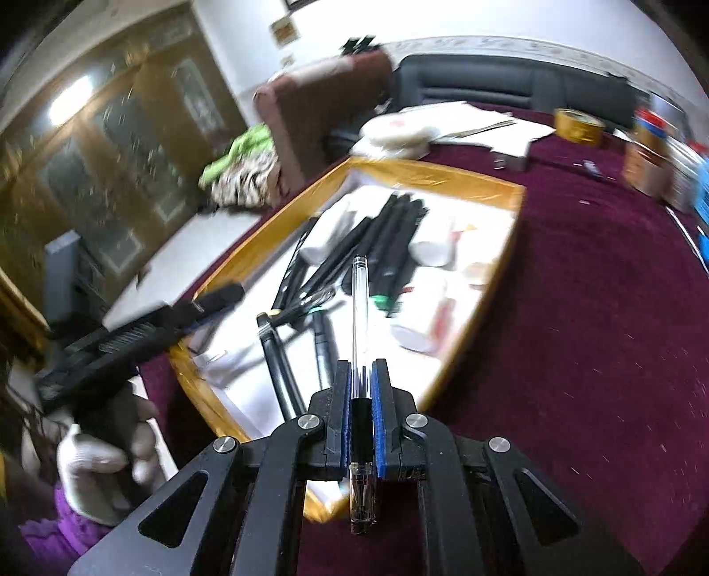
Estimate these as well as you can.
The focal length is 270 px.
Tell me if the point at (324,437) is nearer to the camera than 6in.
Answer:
Yes.
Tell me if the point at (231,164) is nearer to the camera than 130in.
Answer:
Yes.
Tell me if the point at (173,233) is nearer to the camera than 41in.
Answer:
No.
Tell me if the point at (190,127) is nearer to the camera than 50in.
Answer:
No.
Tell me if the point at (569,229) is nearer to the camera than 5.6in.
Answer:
No.
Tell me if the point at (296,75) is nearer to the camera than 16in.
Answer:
No.
